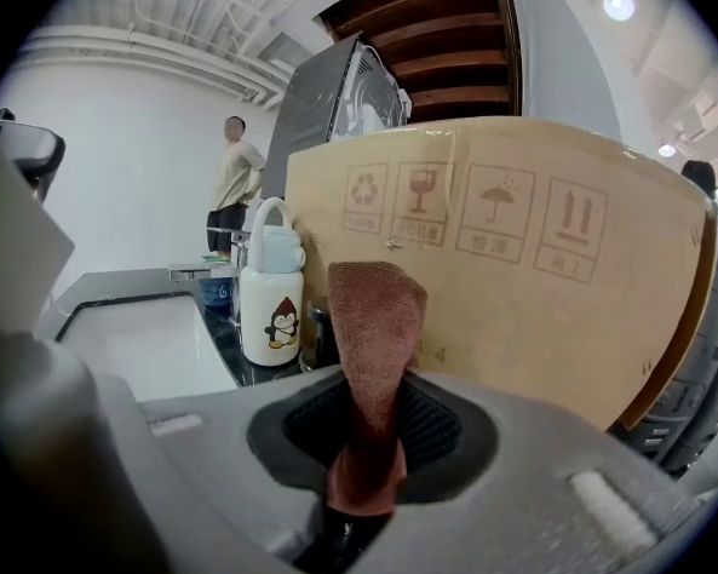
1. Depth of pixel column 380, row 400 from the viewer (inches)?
Somewhere near 3.5 inches.
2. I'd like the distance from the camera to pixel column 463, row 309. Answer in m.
It's roughly 0.140 metres from the lens.
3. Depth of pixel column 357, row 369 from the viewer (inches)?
Maybe 3.6 inches.
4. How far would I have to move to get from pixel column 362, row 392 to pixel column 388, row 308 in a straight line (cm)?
I'd say 4.6 centimetres.
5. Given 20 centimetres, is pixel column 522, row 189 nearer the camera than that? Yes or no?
Yes.
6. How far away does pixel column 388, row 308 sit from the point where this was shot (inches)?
3.7 inches or so.
